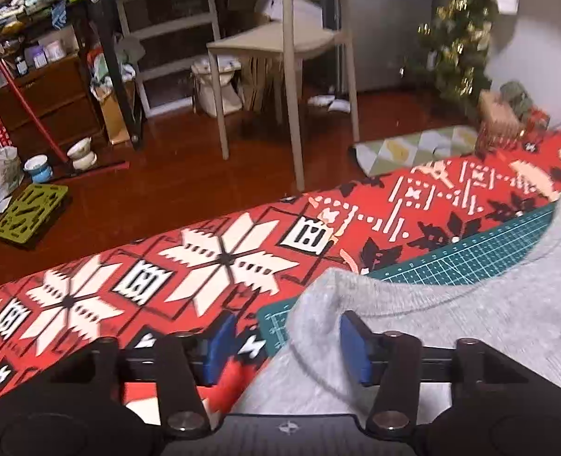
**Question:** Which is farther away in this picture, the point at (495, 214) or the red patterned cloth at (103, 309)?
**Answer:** The point at (495, 214)

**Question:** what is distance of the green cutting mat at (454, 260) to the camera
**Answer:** 22.4 centimetres

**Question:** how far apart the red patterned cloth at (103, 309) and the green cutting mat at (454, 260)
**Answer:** 25.2 centimetres

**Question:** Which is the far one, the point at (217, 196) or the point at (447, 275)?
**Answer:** The point at (217, 196)

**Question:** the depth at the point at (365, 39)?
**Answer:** 136.7 centimetres

